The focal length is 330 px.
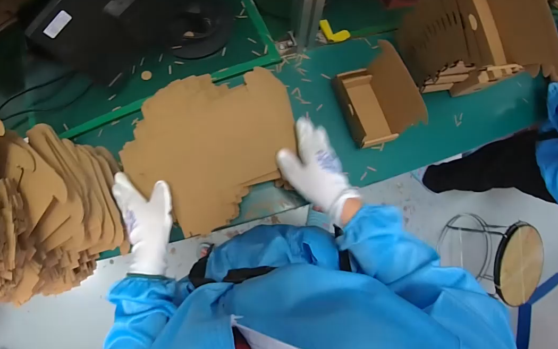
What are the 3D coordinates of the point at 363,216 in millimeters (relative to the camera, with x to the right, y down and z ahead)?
(115, 53, 426)

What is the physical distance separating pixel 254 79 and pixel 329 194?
235 millimetres

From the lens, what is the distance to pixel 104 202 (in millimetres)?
465

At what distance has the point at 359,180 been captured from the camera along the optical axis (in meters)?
0.651

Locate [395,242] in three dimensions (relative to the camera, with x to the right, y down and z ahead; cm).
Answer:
(15.6, 8.2, 40.1)

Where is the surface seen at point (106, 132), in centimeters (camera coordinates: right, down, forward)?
(-37.4, -9.8, 64.6)

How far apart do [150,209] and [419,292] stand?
364 millimetres

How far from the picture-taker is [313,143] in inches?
20.47

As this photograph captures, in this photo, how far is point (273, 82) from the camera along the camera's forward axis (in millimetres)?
569

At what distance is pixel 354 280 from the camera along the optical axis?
348 mm

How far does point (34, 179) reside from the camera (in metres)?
0.364

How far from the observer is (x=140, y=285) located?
0.365m

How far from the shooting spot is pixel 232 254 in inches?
18.52

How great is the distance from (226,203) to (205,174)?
5.8cm

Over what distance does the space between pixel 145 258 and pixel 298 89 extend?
1.471 ft

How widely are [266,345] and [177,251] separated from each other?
125.9cm

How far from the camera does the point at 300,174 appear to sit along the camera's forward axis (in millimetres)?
478

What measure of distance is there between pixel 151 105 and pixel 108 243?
250 millimetres
